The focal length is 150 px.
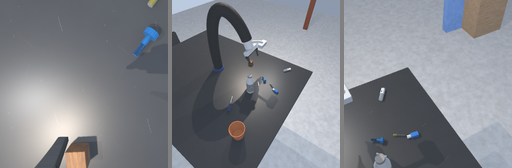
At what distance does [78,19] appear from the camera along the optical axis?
0.896 feet

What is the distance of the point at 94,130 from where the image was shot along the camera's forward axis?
0.282 meters

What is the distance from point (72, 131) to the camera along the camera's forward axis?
0.291 meters

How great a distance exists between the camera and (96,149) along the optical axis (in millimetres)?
283

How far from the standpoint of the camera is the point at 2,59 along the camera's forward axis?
31.2cm

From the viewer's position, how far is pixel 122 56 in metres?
0.260

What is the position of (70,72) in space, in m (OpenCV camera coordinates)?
(-0.022, -0.020, 0.284)

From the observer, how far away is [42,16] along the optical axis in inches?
11.35

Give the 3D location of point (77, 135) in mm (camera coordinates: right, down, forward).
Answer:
(-10, 94, 290)

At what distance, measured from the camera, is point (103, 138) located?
279 mm

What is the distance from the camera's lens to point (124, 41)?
257 mm

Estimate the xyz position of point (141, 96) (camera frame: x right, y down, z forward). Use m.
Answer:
(0.101, 0.022, 0.257)
